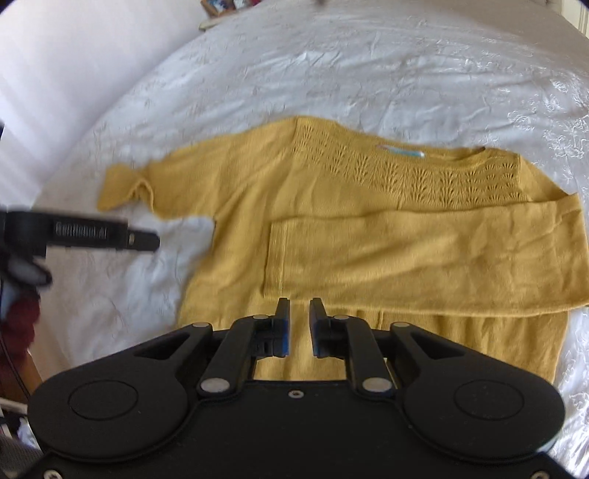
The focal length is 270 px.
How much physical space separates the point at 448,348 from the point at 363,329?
30mm

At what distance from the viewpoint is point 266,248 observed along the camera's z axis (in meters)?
0.276

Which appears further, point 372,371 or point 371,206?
point 371,206

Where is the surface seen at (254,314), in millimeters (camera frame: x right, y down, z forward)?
(-40, 64, 243)

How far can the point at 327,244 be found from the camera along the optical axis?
262 mm

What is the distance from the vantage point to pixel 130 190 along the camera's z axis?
0.355 meters

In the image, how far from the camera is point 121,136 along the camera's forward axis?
18.63 inches

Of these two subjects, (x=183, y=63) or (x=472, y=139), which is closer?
(x=472, y=139)

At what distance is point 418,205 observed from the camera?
0.260m

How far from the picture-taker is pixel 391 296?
0.732 feet

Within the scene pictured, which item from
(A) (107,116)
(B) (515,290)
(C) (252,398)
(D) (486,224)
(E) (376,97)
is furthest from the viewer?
(A) (107,116)

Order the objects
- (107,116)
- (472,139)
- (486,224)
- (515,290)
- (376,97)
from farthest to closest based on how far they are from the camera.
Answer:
(107,116)
(376,97)
(472,139)
(486,224)
(515,290)

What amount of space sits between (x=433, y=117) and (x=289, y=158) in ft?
0.684

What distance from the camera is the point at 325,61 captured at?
0.451 meters

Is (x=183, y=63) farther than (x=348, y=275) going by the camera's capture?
Yes

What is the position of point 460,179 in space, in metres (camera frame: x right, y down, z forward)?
(0.181, -0.072, 0.263)

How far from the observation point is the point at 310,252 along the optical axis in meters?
0.262

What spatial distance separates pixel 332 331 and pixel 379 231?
0.173 m

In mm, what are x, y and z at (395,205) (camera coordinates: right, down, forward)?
(98, -39, 266)

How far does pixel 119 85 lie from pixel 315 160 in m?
1.370

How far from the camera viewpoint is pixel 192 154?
0.373m

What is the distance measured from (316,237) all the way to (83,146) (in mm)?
611

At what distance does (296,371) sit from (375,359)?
0.163 metres
